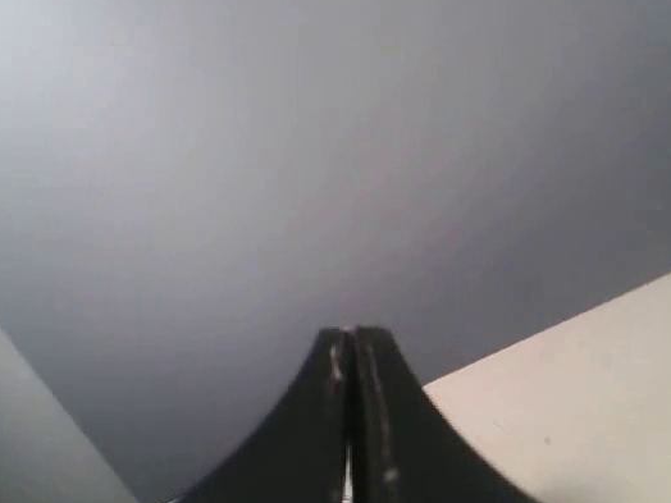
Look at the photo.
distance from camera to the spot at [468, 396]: 27 inches
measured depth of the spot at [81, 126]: 38 inches
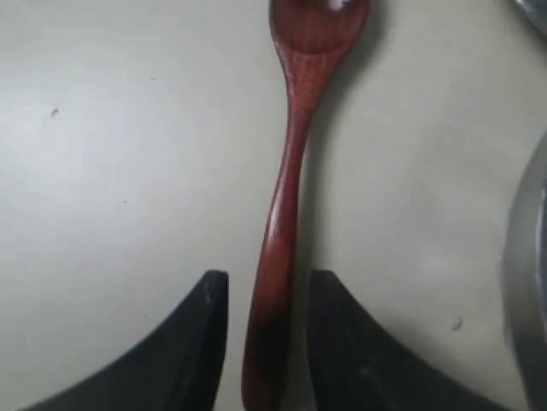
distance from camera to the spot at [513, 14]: 7 inches
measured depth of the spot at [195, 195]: 6 inches
